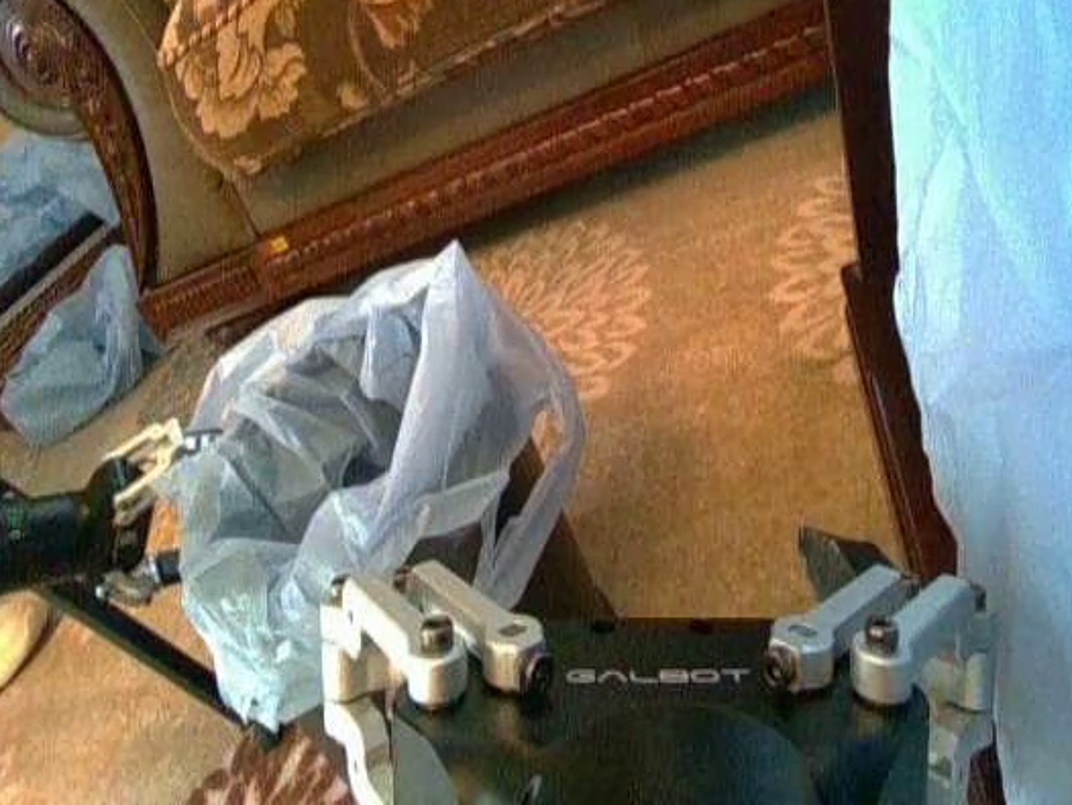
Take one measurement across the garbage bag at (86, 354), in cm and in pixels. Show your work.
True size ≈ 20.9 cm
Edges: (47, 318), (127, 391)
Apparent size = √((127 - 47)² + (391 - 318)²) = 108 px
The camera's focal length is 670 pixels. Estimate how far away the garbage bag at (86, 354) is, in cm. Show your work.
Distance from the camera = focal length × true size / apparent size = 670 × 20.9 / 108 = 129.7 cm
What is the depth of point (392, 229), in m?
1.05
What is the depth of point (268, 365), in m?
0.51
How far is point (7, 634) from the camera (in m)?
0.86
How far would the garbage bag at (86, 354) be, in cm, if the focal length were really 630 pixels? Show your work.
Distance from the camera = focal length × true size / apparent size = 630 × 20.9 / 108 = 121.9 cm
